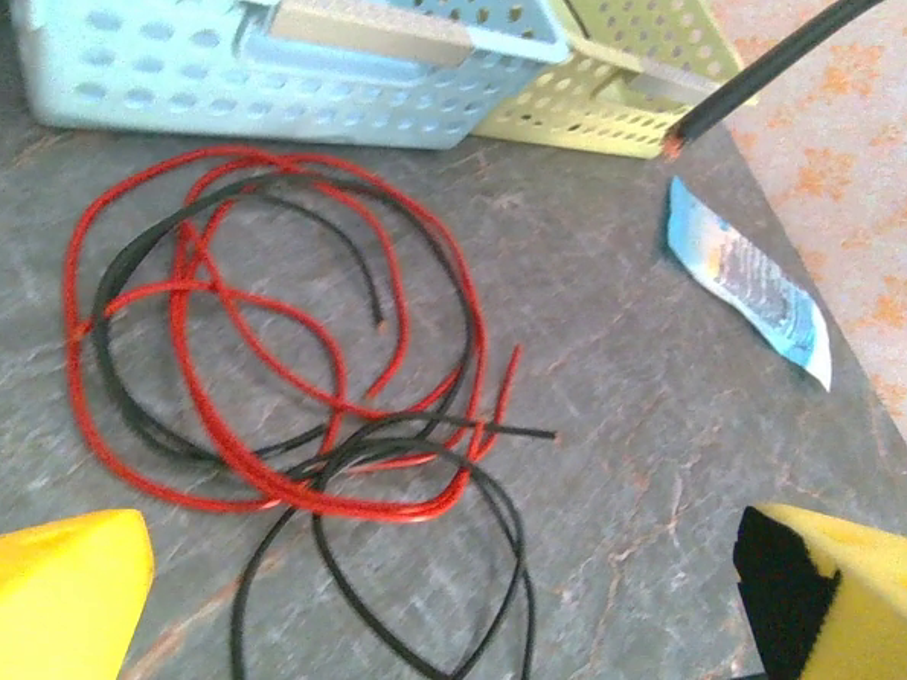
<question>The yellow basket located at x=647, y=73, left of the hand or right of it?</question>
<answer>right</answer>
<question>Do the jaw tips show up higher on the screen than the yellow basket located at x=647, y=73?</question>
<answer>no</answer>
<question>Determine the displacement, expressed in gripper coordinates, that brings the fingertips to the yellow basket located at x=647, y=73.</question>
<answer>10.7 cm right, 5.0 cm up and 26.7 cm forward</answer>
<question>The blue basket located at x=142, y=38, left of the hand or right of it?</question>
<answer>left</answer>
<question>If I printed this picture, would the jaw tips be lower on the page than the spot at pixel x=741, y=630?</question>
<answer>no</answer>
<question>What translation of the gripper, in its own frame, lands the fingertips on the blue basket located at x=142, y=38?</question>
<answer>9.1 cm left, 6.9 cm up and 13.0 cm forward</answer>
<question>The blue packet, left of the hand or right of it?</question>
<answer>right</answer>
